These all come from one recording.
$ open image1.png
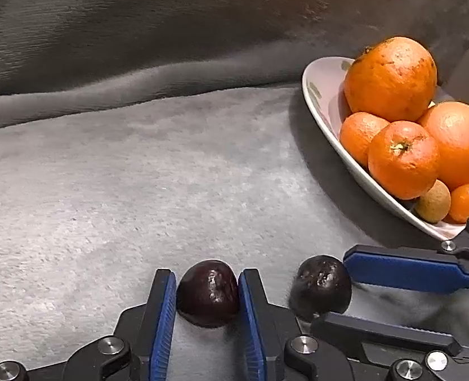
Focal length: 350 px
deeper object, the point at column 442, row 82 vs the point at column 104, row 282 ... point at column 442, row 82
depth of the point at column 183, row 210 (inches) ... 5.9
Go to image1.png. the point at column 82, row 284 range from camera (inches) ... 4.5
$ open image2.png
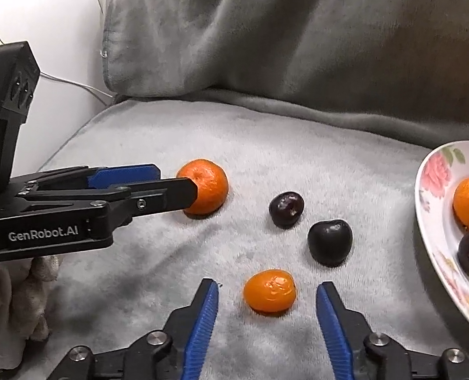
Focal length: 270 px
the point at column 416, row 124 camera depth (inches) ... 8.1
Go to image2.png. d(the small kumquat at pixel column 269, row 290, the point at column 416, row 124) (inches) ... 8.1
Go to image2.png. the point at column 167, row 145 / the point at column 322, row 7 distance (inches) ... 8.1
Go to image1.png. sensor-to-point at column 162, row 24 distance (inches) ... 6.7
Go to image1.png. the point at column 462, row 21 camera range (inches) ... 12.5
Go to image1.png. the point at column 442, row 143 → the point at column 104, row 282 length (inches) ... 8.1
